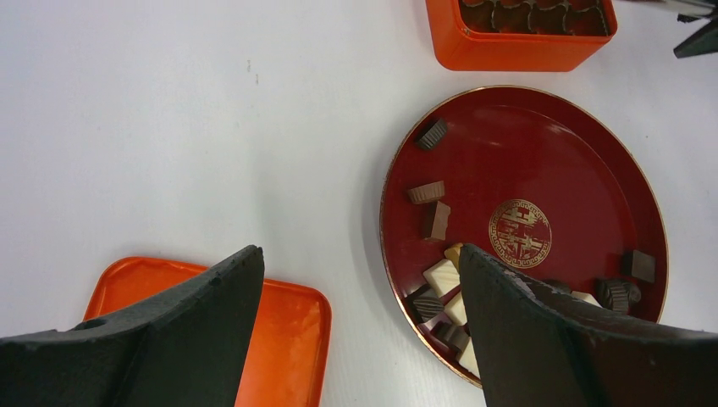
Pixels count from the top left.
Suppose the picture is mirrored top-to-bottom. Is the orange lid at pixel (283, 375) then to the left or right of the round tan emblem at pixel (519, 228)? Left.
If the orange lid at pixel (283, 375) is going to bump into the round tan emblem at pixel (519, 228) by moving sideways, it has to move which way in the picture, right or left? Right.
